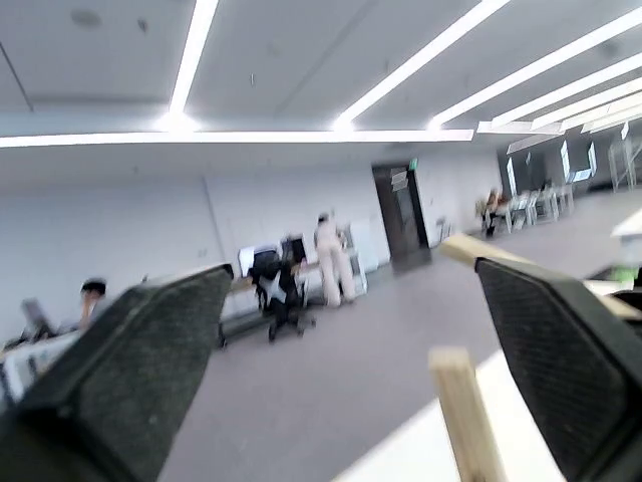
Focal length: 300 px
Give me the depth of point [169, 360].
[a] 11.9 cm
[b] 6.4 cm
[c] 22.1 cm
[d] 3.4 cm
[b]

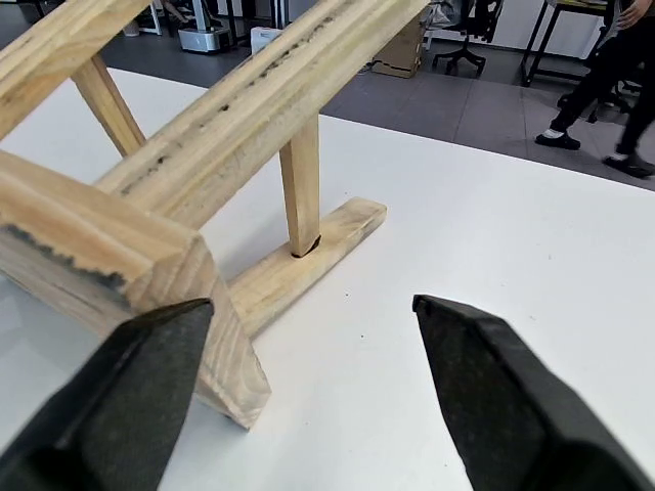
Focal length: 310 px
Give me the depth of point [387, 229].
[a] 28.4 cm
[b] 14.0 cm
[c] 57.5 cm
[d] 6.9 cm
[a]

